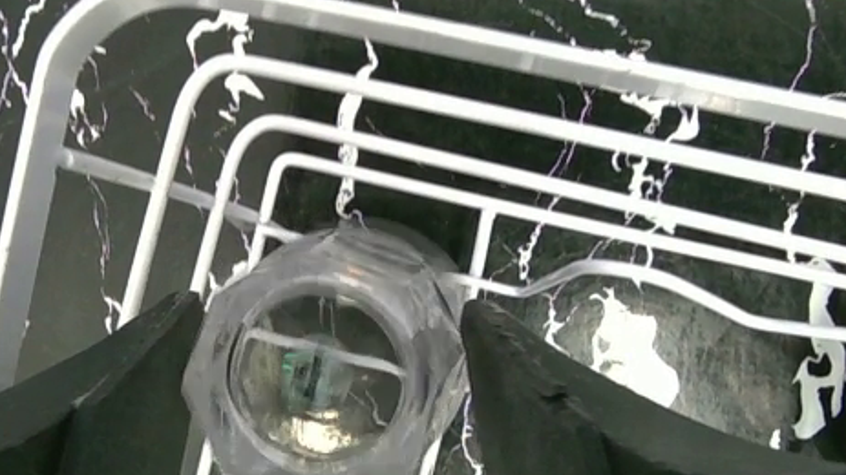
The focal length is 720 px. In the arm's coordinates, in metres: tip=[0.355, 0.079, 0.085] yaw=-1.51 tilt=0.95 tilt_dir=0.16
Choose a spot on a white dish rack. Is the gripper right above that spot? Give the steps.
White dish rack: at (804, 258)
Spot straight below the gripper: (368, 307)
Error right in the image: about 0.127 m
Error up in the image: about 0.016 m
Image right, in the arm's axes = (cos(yaw), sin(yaw)) = (cos(-1.51), sin(-1.51)) = (0.061, -0.998)
Image up, in the arm's axes = (-sin(yaw), cos(yaw)) = (0.998, 0.061)
Move = error right * image right + error up * image up = 0.127 * (0.061, -0.998) + 0.016 * (0.998, 0.061) = (0.024, -0.126) m
New position = tip + move = (0.355, 0.079) + (0.024, -0.126) = (0.379, -0.047) m
Distance to move = sqrt(0.024^2 + (-0.126)^2) = 0.128 m
Lined up (within 0.02 m)? 0.128 >= 0.02, so no
